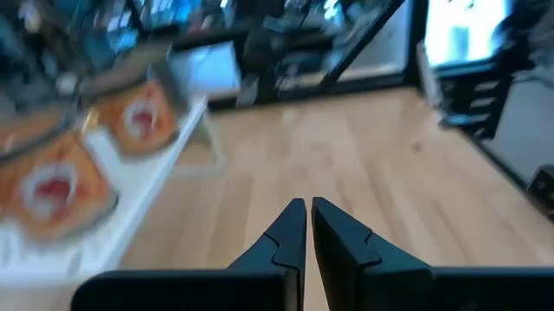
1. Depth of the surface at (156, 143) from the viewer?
0.321 m.
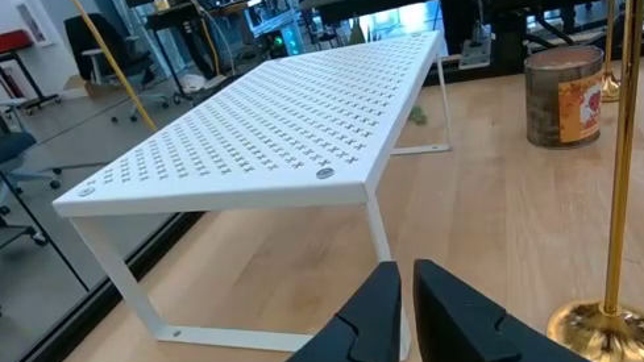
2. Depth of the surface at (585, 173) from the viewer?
0.389 m.
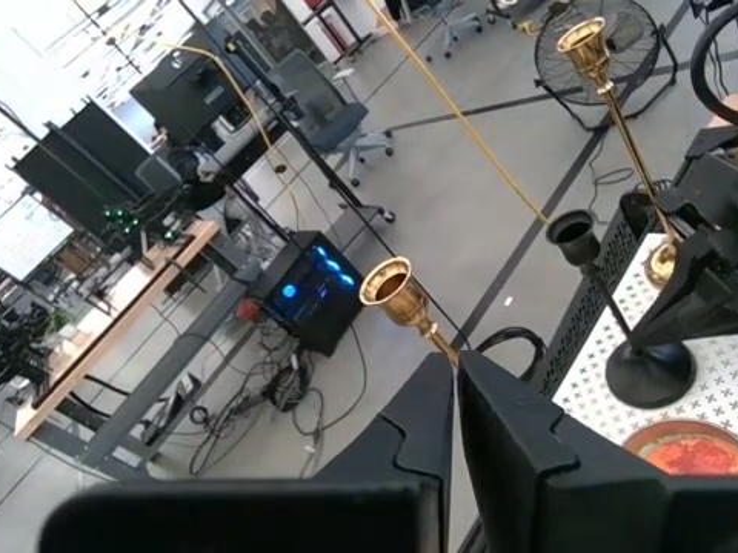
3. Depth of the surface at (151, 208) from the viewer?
2.859 m.
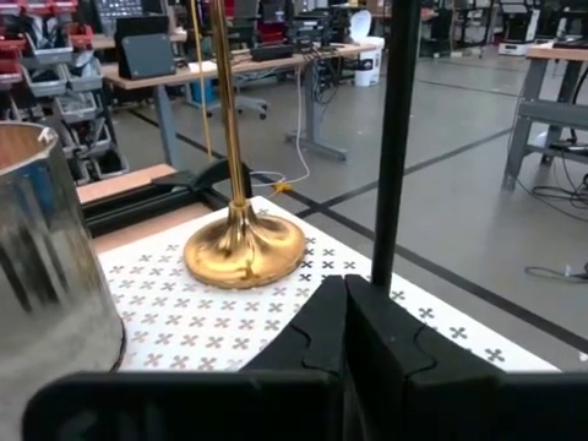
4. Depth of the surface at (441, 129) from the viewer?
3.676 m.
